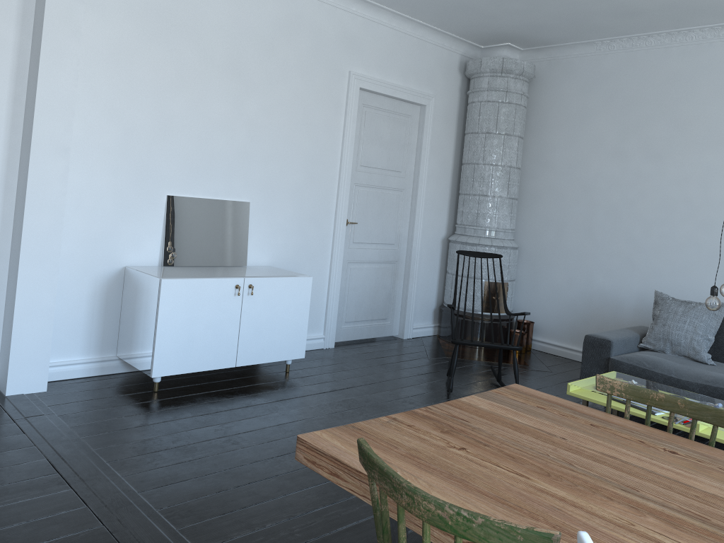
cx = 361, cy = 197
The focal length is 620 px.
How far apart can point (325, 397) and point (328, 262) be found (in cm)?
155

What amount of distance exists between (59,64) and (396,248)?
3524mm

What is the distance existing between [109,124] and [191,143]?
598mm

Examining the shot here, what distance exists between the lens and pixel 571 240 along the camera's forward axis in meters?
6.15

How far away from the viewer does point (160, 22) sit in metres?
4.32

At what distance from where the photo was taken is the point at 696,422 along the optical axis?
1904 millimetres

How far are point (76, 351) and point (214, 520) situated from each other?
2050 millimetres

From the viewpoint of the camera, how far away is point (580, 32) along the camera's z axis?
5.83m

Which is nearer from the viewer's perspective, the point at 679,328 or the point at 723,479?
the point at 723,479

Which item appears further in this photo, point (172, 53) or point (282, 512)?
point (172, 53)

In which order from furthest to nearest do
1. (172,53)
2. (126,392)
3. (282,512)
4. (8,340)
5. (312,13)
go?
(312,13) > (172,53) > (126,392) > (8,340) > (282,512)

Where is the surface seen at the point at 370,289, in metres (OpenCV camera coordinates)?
(0.08, 0.88, 5.97)

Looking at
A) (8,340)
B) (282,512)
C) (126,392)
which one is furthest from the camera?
(126,392)

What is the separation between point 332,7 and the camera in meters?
5.36

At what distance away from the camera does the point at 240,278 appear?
4233mm

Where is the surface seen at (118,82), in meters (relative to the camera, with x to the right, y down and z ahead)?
(-1.62, -0.76, 4.14)

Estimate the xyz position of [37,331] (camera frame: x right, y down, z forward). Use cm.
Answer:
(-193, 80, 371)

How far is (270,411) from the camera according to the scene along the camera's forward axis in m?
3.81

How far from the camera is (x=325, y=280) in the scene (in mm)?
5501

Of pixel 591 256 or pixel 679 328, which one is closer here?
pixel 679 328

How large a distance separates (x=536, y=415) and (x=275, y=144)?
11.5 feet

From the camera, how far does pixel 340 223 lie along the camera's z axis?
554 cm

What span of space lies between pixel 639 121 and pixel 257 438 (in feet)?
14.5
